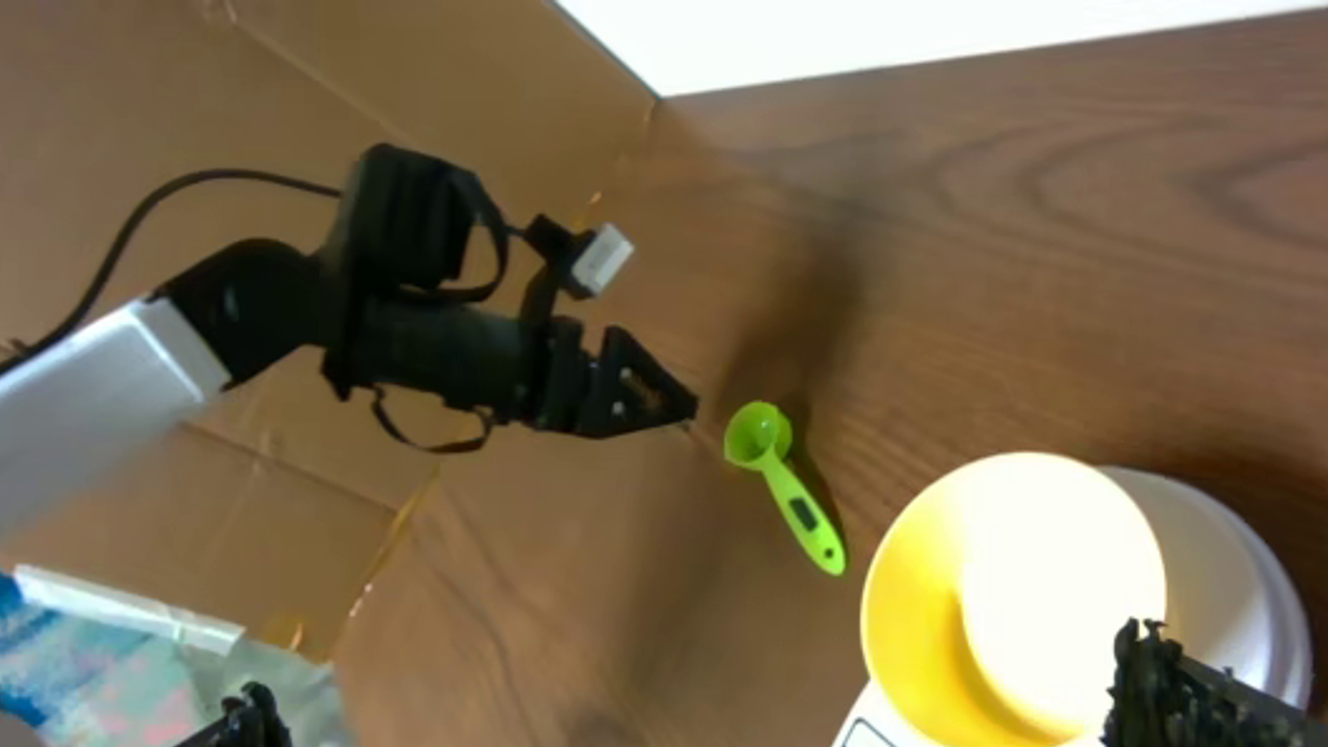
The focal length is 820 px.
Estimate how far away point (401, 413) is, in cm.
97.7
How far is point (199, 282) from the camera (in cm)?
37.0
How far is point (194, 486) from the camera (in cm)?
90.2
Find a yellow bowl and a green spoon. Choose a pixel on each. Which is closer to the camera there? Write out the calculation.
Yellow bowl: at (1014, 574), depth: about 34.5 cm
Green spoon: at (758, 431), depth: about 55.5 cm
Depths: 34.5 < 55.5
Closer: yellow bowl
